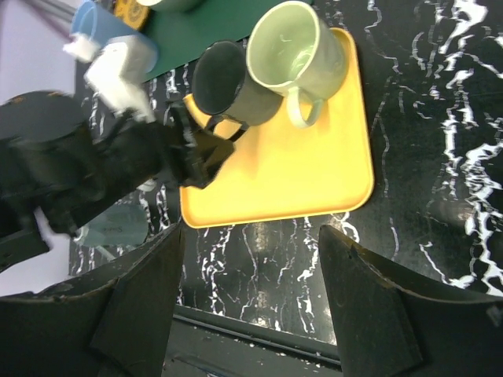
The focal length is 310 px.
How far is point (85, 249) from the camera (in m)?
0.721
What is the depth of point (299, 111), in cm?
31.1
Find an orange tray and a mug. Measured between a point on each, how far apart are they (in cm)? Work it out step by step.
Orange tray: at (285, 172), depth ≈ 40.3 cm
Mug: at (295, 58), depth ≈ 38.5 cm
Gap across the image ≈ 14.3 cm
Depth gap = 40.3 − 38.5 = 1.8 cm
Total distance = √(gap across the image² + depth gap²) = √(14.3² + 1.8²) = 14.4 cm
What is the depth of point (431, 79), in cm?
31.0
